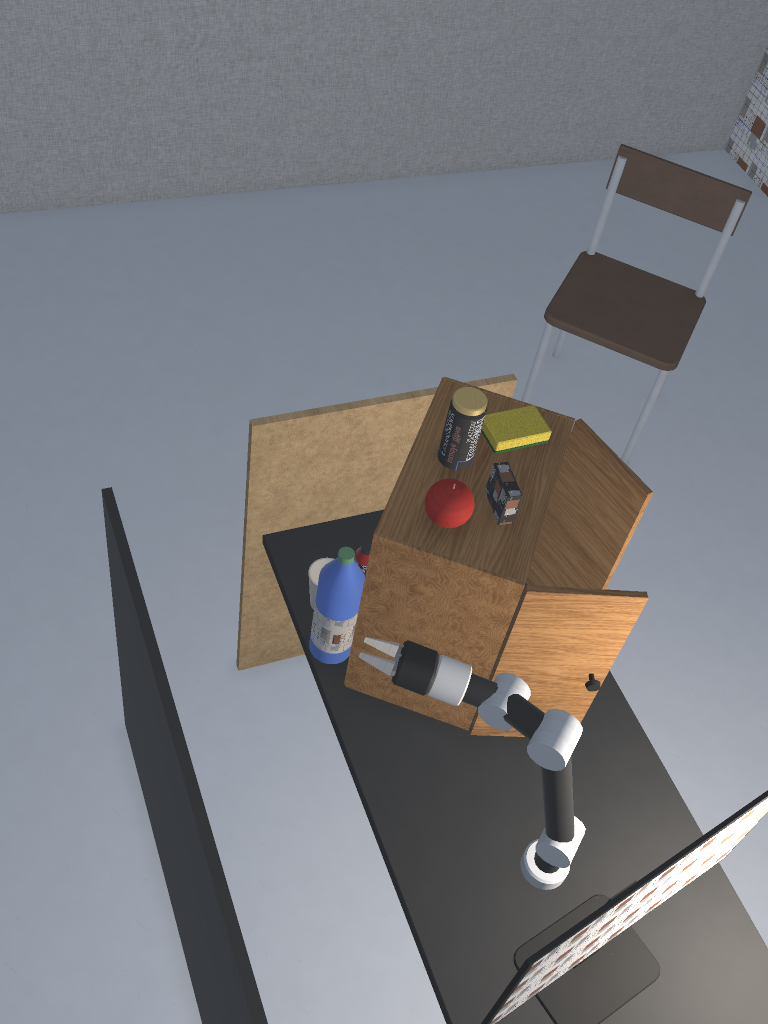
At what distance from the camera does the monitor located at (x=623, y=955) appear? Use m. Tell me briefly.
The monitor located at (x=623, y=955) is at a depth of 1.89 meters.

At what distance from the camera does the bottle located at (x=336, y=608) appear? Use m. Tell me briefly.
The bottle located at (x=336, y=608) is at a depth of 2.06 meters.

At what distance from the camera does the surface at (x=558, y=861) appear? Use m. Tell me briefly.
The surface at (x=558, y=861) is at a depth of 1.87 meters.

At what distance from the camera does the box located at (x=503, y=493) appear? Use m. Tell me briefly.
The box located at (x=503, y=493) is at a depth of 1.82 meters.

At what distance from the camera does the jar located at (x=462, y=428) appear? Use m. Tell me briefly.
The jar located at (x=462, y=428) is at a depth of 1.84 meters.

At what distance from the camera does the surface at (x=463, y=388) appear? Use m. Tell me briefly.
The surface at (x=463, y=388) is at a depth of 1.84 meters.

The surface at (x=28, y=295) — depth? Use m. Tell me briefly.
The surface at (x=28, y=295) appears at a camera distance of 3.81 meters.

Range to the surface at (x=616, y=967)? Use m. Tell me briefly.
The estimated depth of the surface at (x=616, y=967) from the camera is 1.88 meters.

